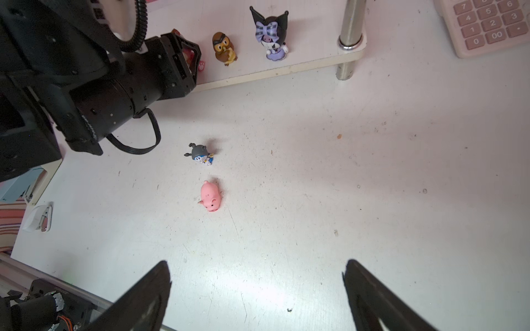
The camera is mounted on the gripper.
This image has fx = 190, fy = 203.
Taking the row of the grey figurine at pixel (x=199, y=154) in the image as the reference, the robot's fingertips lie below it.
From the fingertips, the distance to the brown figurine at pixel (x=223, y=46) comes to 293 millimetres.
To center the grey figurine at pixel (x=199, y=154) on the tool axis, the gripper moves 102 millimetres to the left and 43 millimetres down.
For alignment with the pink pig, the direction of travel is left.
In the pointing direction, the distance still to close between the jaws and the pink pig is 201 millimetres.
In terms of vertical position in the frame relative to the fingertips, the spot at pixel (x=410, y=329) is further down.
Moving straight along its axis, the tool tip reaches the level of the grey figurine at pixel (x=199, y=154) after 239 millimetres.
